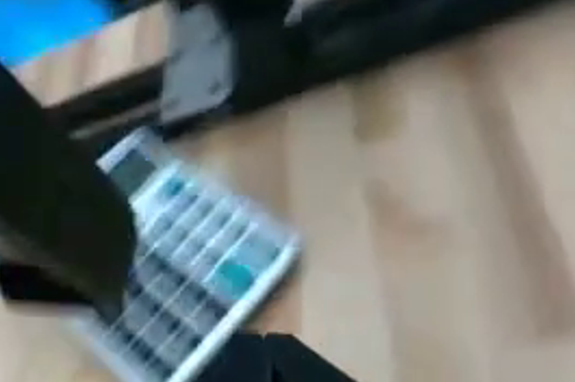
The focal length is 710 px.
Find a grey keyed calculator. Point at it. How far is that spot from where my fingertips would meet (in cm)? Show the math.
Where the fingertips would meet: at (269, 369), depth ~ 11.0 cm
Grey keyed calculator: at (181, 261), depth ~ 42.3 cm
Forward = object depth - fingertip depth = 42.3 - 11.0 = 31.3 cm
Right of the fingertips ~ -2.4 cm
Down from the fingertips ~ -1.0 cm
Straight-line distance = sqrt(forward**2 + right**2 + down**2) = sqrt(31.3**2 + (-2.4)**2 + (-1.0)**2) = 31.4 cm
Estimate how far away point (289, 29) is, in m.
0.452
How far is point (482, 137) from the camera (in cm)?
39.3
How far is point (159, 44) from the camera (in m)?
0.610
